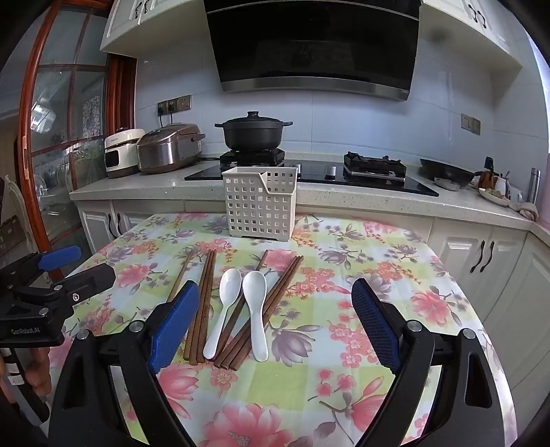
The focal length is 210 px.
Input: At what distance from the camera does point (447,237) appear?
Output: 49.6 centimetres
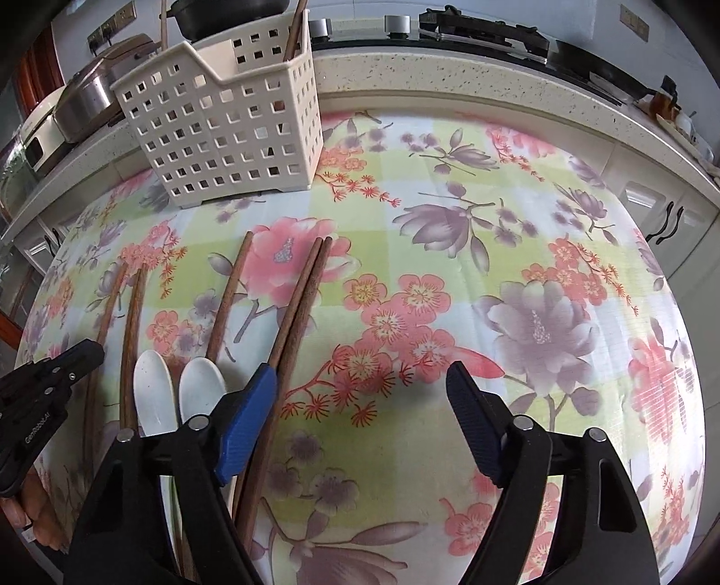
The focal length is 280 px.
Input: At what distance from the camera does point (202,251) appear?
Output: 18.5 centimetres
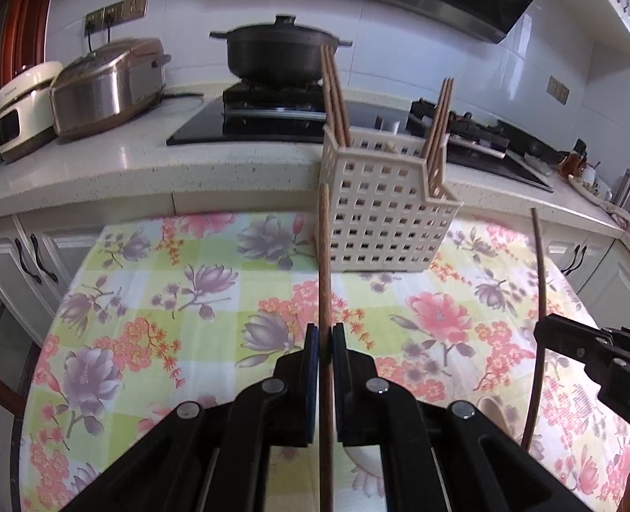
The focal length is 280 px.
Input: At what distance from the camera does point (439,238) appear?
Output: 29.5 centimetres
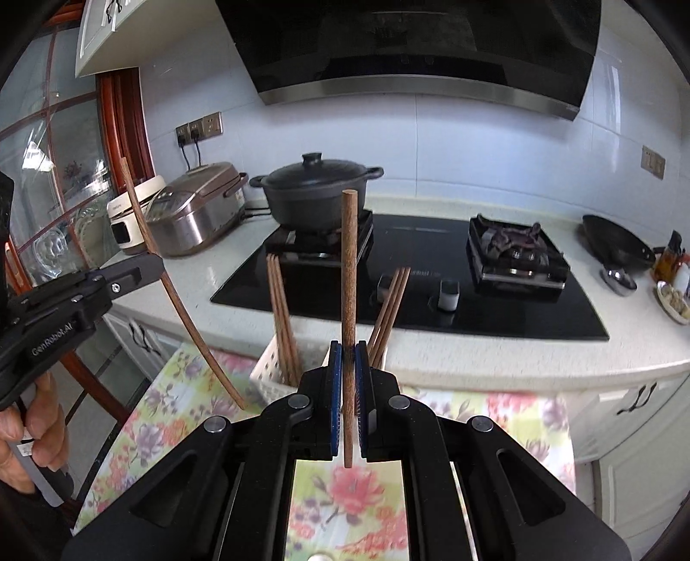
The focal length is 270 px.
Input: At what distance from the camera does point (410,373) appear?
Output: 34.6 centimetres
